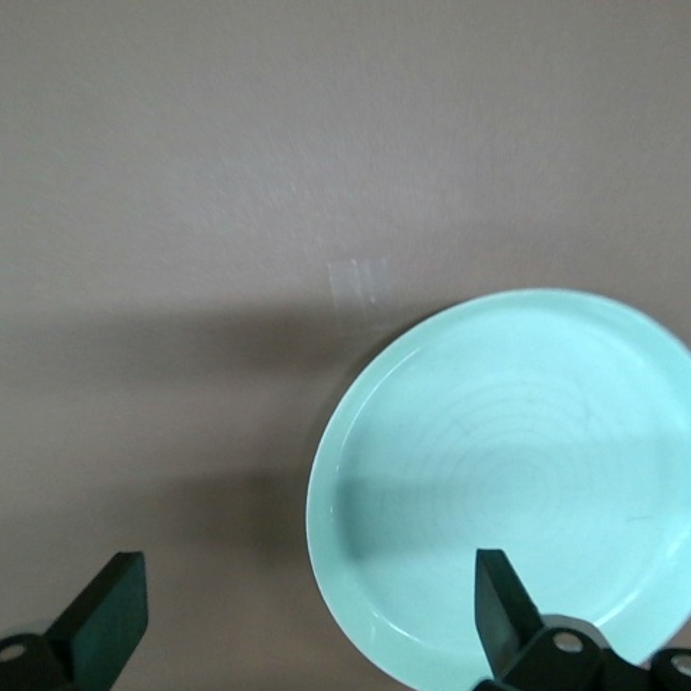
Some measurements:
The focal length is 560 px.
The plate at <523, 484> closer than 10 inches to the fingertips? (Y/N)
Y
